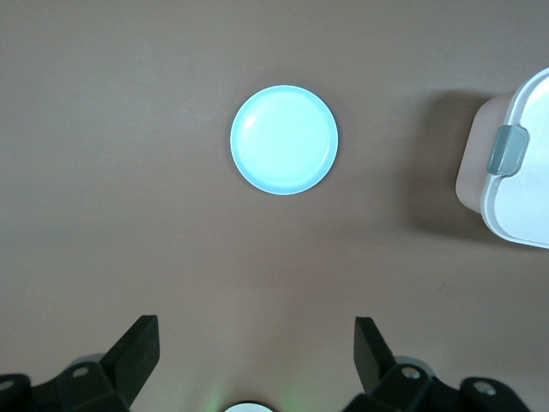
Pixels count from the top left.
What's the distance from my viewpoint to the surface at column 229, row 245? 636 mm
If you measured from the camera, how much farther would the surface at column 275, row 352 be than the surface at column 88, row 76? 105 mm
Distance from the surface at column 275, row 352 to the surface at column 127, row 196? 426 mm
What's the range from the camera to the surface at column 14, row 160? 613 mm
